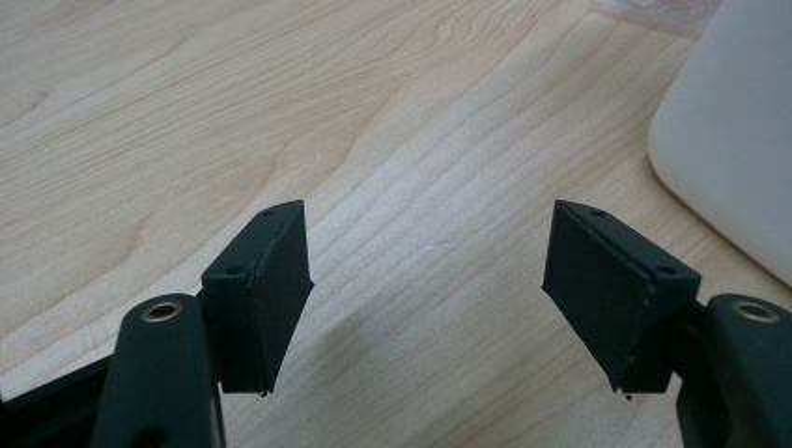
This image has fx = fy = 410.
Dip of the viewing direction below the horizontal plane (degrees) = 58°
